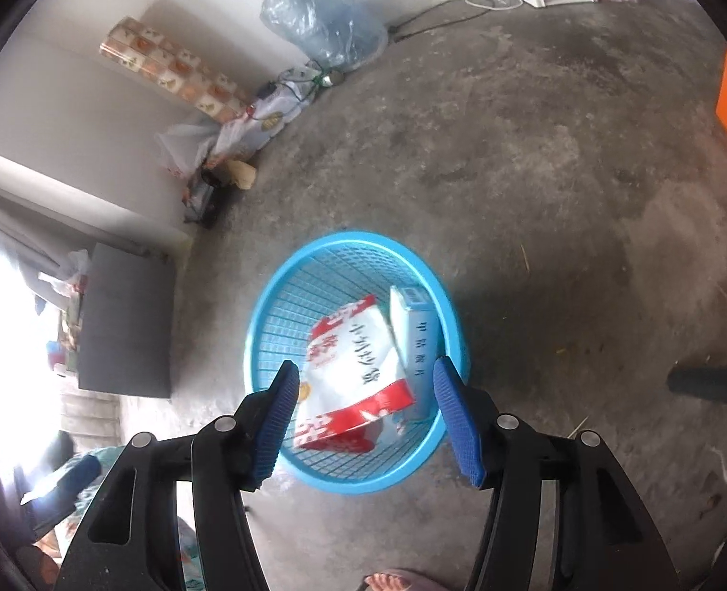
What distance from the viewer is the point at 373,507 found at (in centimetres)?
41.8

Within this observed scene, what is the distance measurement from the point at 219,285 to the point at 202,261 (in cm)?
20.4

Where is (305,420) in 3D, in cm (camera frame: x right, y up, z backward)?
(-6.0, -12.8, -28.1)

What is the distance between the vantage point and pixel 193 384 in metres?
0.816

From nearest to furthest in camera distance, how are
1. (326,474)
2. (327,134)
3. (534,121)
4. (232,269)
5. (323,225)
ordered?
(326,474), (534,121), (323,225), (327,134), (232,269)

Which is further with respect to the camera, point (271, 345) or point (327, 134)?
point (327, 134)

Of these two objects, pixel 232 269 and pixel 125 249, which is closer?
pixel 232 269

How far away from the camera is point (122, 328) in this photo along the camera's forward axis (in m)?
0.812

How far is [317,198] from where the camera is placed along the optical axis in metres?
0.656

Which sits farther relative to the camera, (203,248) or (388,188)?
(203,248)

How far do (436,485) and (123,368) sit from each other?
1.057 metres

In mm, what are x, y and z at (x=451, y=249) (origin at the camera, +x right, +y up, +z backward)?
(140, 73, -450)

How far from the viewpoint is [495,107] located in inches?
17.77

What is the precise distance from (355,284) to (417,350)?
0.466 feet

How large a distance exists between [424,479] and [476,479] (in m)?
0.405

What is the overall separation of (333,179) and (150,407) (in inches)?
51.58

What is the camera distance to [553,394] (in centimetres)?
31.9

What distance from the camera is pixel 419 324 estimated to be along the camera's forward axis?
0.853 feet

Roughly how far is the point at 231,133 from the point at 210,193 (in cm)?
23.4

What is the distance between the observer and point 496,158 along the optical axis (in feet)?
1.427

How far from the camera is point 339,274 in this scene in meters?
0.354

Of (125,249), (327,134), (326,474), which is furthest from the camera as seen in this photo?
(125,249)

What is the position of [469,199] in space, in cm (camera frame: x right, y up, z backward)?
(17.6, 15.9, -45.0)
